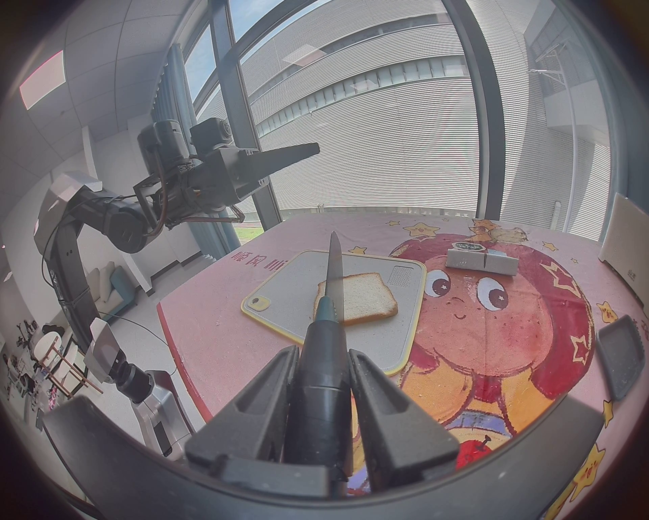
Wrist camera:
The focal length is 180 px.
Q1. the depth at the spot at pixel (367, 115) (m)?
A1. ~0.690 meters.

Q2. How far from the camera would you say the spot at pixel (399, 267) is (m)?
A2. ~0.275 meters.

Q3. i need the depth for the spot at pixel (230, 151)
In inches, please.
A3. ~5.2 inches.

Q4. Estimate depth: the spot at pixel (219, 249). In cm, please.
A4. ~186.9 centimeters.

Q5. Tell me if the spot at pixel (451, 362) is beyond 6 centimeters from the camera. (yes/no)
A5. Yes.

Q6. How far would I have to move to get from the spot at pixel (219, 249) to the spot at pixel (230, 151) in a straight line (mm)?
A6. ~2073 millimeters.

